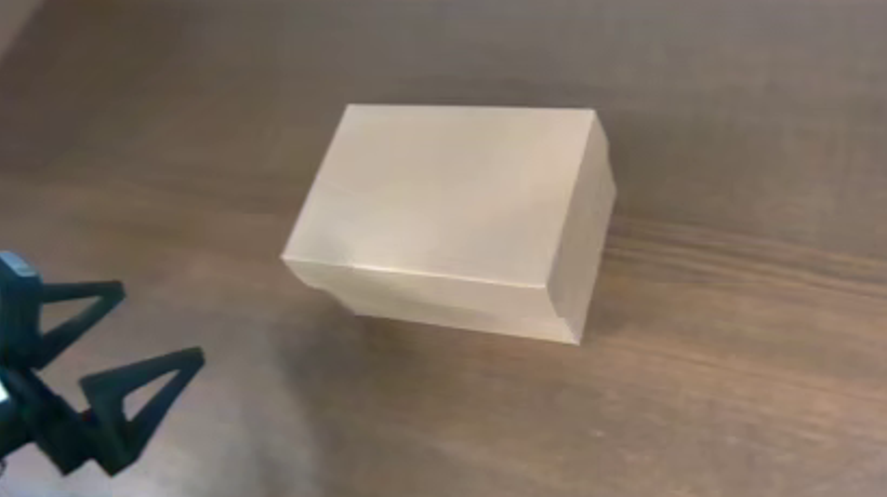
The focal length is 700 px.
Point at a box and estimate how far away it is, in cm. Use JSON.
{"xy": [453, 223], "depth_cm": 45.5}
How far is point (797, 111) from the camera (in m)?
0.542
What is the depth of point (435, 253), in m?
0.448
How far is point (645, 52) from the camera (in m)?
0.611
